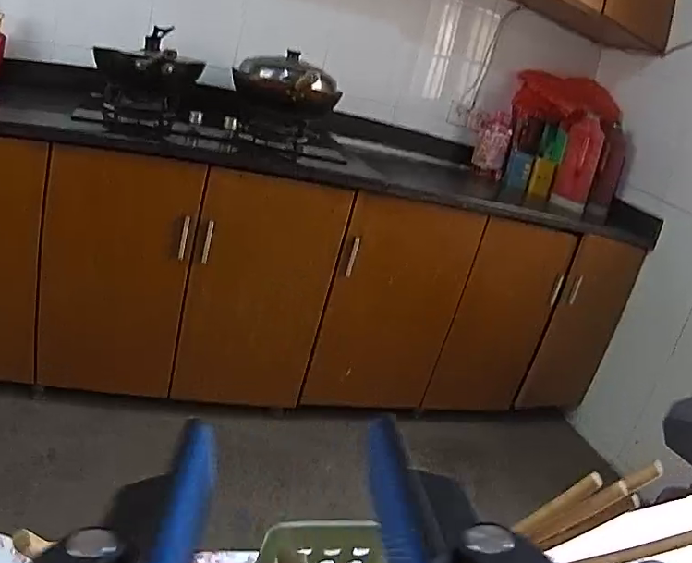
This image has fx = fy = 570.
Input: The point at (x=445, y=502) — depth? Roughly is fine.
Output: ~9 centimeters
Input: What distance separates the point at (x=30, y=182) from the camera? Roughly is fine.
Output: ~114 centimeters
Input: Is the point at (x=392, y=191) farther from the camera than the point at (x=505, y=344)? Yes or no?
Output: no
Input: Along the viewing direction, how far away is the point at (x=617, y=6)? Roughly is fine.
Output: ~166 centimeters
